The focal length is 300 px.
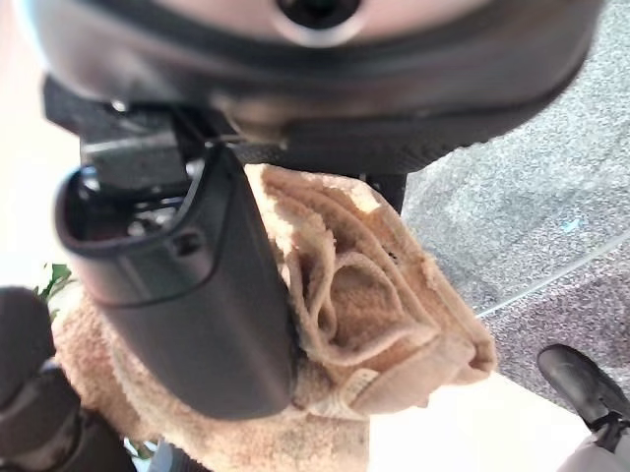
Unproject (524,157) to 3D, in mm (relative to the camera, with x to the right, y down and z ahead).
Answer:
(359, -148, 507)

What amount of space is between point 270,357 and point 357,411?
28 mm

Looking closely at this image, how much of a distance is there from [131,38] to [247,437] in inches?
4.15

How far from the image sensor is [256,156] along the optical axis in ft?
0.240

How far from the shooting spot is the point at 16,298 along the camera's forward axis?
108 millimetres

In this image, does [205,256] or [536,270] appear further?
[536,270]

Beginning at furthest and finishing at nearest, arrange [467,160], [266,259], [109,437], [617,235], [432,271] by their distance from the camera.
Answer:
[467,160] → [617,235] → [109,437] → [432,271] → [266,259]

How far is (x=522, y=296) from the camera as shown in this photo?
0.516 m

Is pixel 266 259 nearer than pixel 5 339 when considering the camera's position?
Yes

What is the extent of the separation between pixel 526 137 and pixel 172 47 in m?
0.618

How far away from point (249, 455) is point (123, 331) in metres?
0.062

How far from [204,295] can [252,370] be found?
1.17 inches

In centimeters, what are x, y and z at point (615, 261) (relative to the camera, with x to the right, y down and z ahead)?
(44.5, 2.5, 43.3)

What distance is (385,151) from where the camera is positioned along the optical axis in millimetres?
67

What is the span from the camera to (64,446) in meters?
0.114

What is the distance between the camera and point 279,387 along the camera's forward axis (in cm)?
8.4

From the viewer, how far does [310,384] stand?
0.084m

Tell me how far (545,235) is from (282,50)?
592 mm

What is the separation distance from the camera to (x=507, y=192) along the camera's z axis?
526mm

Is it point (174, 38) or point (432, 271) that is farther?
point (432, 271)

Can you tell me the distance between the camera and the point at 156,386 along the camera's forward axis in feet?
0.326

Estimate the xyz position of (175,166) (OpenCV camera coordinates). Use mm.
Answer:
(-25, -14, 54)

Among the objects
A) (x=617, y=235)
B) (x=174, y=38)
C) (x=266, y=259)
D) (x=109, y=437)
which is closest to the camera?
(x=174, y=38)
